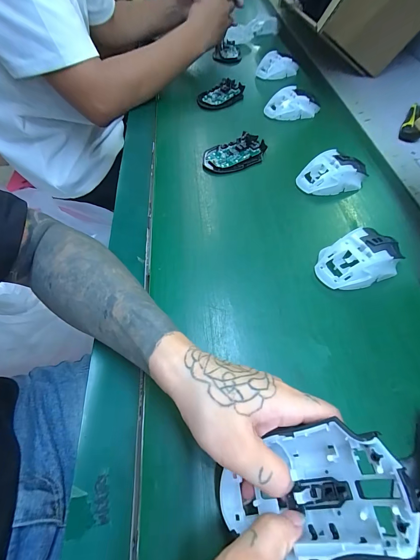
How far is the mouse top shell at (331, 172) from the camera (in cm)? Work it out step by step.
Edge pixels: (295, 181), (365, 166)
True size ≈ 11.3 cm
Size in the image = √((365 - 295)² + (181 - 166)²) = 72 px
Focal length ≈ 270 px
Depth = focal length · true size / size in the image = 270 · 11.3 / 72 = 42.4 cm
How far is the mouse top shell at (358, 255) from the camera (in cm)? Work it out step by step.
Edge pixels: (316, 276), (398, 243)
True size ≈ 10.8 cm
Size in the image = √((398 - 316)² + (276 - 243)²) = 88 px
Depth = focal length · true size / size in the image = 270 · 10.8 / 88 = 33.1 cm
